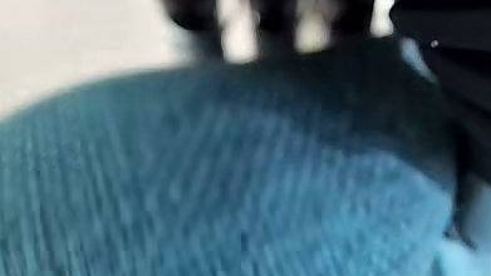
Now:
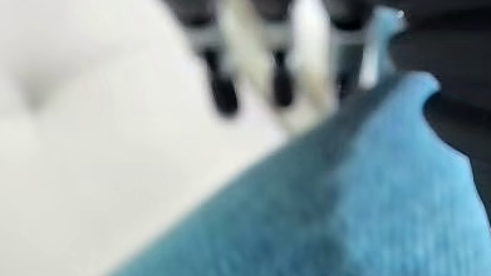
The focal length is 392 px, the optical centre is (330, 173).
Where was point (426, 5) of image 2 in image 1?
on the gripper
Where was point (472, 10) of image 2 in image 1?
on the gripper
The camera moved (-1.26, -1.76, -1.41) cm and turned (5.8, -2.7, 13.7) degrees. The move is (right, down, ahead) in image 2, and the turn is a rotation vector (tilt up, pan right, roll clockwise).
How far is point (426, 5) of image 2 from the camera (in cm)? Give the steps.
Same point in image 1: it moves with the camera, so can't triangulate
Estimated depth ~ 6.6 cm
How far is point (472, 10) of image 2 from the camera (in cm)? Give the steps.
Same point in image 1: it moves with the camera, so can't triangulate
Estimated depth ~ 6.2 cm
